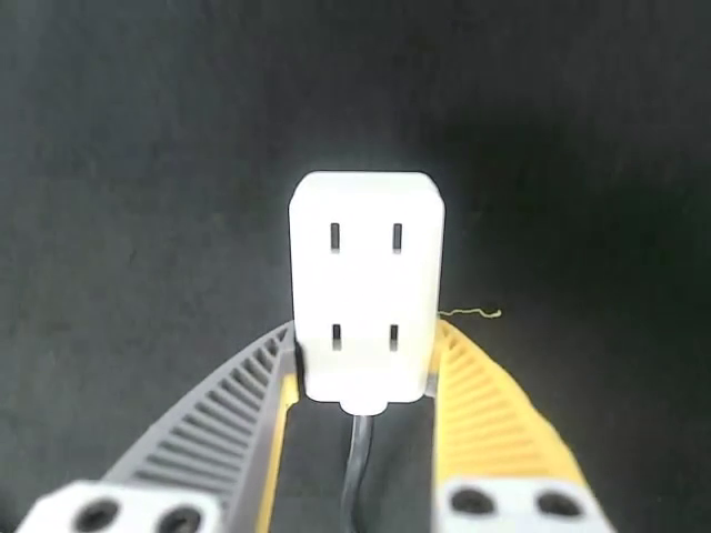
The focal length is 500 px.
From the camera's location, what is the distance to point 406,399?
0.415 feet

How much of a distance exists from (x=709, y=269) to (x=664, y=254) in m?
0.01

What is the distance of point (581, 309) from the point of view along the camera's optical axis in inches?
6.15

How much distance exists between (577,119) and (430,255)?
7.3 cm

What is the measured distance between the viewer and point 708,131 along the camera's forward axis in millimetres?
139

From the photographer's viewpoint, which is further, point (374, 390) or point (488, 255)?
point (488, 255)

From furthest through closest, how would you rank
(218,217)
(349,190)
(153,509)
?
(218,217) → (349,190) → (153,509)

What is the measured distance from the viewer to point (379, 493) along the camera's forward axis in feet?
0.61

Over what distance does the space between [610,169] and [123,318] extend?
0.612ft

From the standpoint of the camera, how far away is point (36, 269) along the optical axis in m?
0.22

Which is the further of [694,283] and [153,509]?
[694,283]

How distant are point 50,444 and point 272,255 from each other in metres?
0.15

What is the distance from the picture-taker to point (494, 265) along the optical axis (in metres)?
0.16

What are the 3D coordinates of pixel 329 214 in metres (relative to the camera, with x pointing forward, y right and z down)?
(0.109, -0.005, -0.012)

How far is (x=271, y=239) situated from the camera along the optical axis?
0.18m

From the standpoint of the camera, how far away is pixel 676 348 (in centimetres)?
15.1

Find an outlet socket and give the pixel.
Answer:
(364, 267)

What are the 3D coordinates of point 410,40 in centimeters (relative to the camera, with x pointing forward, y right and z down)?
(15.7, 1.7, -7.1)
